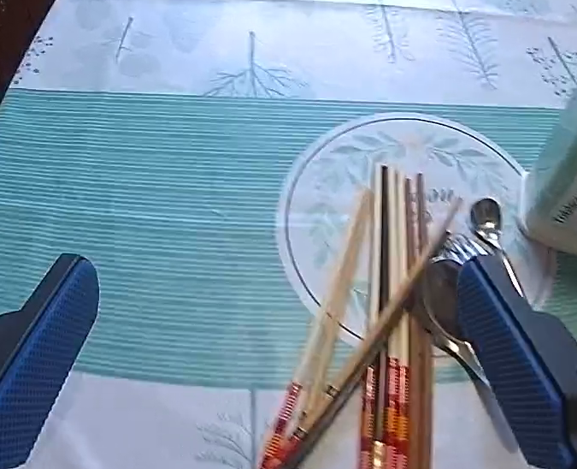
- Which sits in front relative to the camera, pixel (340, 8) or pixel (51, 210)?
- pixel (51, 210)
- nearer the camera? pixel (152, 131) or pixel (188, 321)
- pixel (188, 321)
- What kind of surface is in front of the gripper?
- It is a surface covered with a green and white cloth printed with plant designs.
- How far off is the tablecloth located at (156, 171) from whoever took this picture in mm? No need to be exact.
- 365 mm
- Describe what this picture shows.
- A gripper with two dark blue fingers is held over a patterned cloth where a bunch of chopsticks and some metal cutlery lie, with part of a pale container at the right edge.
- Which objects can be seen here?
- Chopsticks, metal spoons, a fork, a pale container, a tablecloth and two gripper fingers
